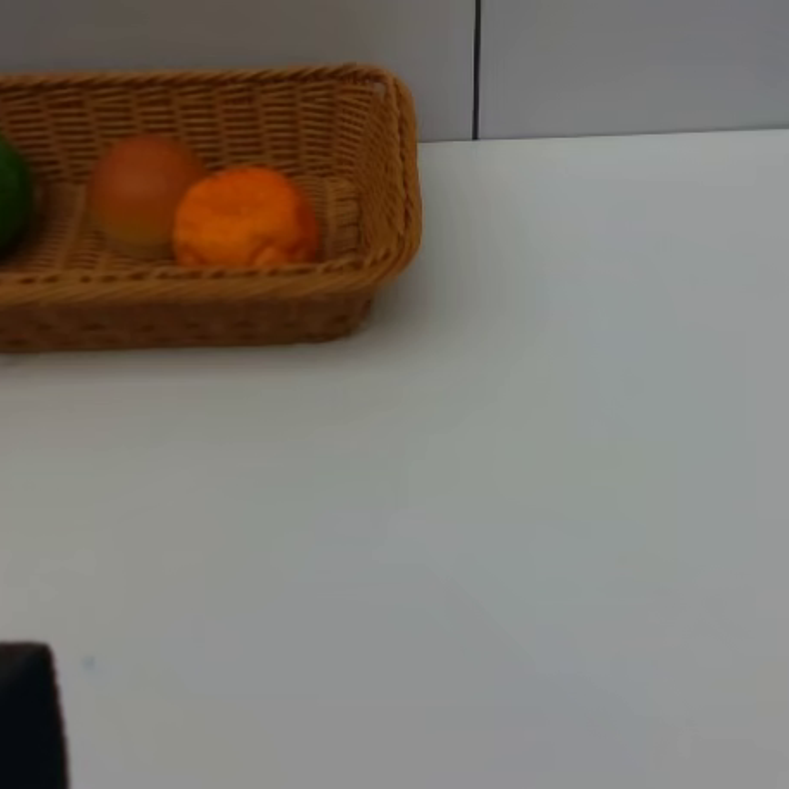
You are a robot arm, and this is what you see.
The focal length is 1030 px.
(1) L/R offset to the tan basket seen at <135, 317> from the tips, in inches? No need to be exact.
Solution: My estimate is 6 inches left.
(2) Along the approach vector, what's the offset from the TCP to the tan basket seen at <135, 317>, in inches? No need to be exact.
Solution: The tan basket seen at <135, 317> is 15 inches ahead.
